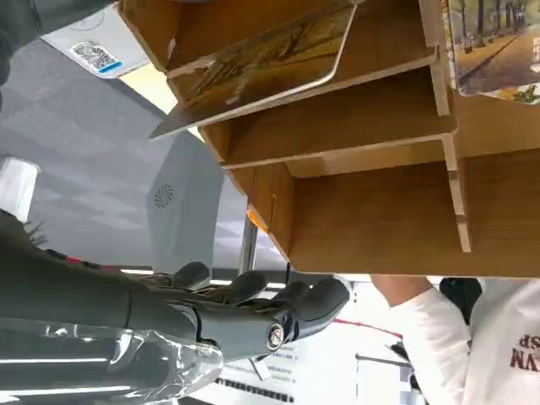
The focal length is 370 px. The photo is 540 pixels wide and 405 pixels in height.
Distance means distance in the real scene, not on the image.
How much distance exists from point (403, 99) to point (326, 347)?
18.797 feet

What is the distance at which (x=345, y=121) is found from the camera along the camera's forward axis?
0.15m

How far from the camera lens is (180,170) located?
1.37 meters

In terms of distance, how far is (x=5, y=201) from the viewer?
2547 mm

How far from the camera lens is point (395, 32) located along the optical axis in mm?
125

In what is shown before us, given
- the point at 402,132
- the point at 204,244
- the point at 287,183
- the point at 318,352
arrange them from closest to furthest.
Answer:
the point at 402,132
the point at 287,183
the point at 204,244
the point at 318,352

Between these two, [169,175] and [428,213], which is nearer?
[428,213]

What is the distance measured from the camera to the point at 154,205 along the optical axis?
1.36 meters

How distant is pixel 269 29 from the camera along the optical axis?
12.6 cm

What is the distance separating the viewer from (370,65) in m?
0.12

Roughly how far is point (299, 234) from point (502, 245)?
10.3 cm

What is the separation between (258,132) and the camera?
175 millimetres

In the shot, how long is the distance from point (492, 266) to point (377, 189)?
6.7 centimetres

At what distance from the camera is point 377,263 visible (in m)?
0.20

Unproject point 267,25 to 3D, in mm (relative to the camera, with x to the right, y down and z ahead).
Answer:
(-1, -62, 127)

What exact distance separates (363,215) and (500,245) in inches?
2.58

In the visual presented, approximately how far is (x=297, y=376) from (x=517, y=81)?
19.335 ft

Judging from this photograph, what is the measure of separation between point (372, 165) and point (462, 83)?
65 mm

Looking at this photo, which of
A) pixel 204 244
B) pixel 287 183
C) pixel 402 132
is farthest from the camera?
pixel 204 244

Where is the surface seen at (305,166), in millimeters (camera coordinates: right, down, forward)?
(22, -22, 229)

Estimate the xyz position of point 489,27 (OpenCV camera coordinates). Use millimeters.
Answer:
(83, -67, 146)

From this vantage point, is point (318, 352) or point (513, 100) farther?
point (318, 352)

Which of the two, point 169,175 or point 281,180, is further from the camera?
point 169,175
